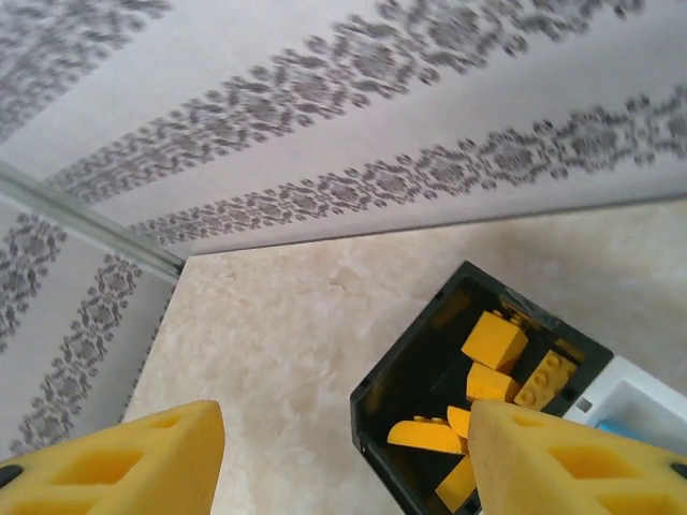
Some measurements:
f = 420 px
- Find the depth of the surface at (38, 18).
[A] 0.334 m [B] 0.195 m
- A
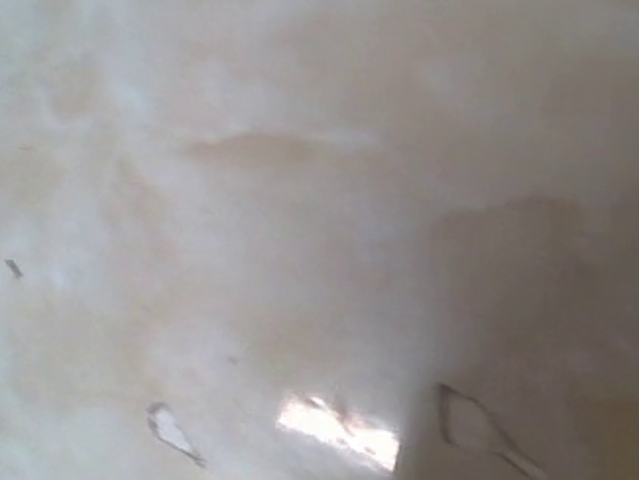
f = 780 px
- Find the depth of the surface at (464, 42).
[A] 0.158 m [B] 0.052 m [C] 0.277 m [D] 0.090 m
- D
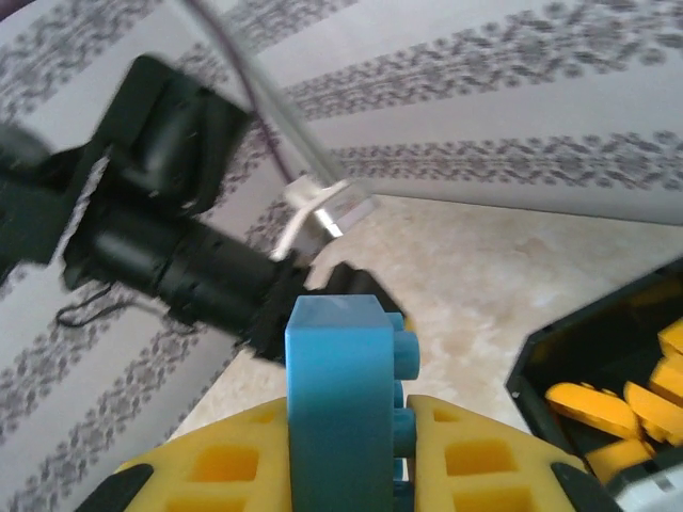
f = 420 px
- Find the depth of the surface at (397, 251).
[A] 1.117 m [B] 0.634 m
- B
